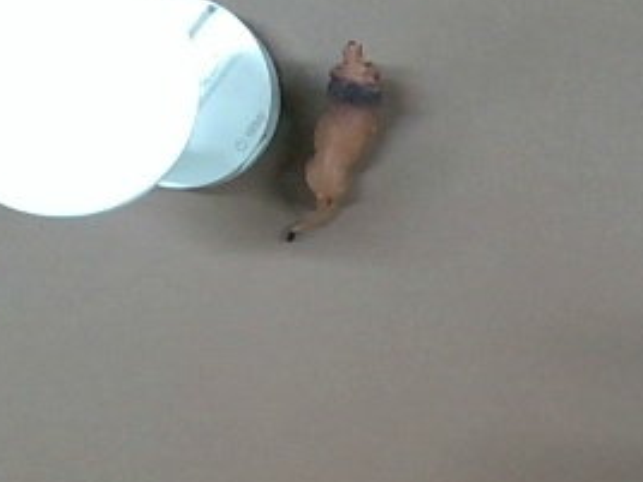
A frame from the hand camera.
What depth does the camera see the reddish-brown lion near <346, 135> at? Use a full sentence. The reddish-brown lion near <346, 135> lies at roughly 56.5 cm from the camera.
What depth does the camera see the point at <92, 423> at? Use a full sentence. The point at <92, 423> lies at roughly 65.4 cm from the camera.
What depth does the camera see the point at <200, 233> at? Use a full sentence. The point at <200, 233> lies at roughly 63.9 cm from the camera.
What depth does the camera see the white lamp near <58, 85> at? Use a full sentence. The white lamp near <58, 85> lies at roughly 41.3 cm from the camera.
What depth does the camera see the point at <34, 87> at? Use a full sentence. The point at <34, 87> lies at roughly 41.2 cm from the camera.
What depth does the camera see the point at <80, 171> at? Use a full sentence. The point at <80, 171> lies at roughly 41.0 cm from the camera.
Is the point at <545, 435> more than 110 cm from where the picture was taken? no
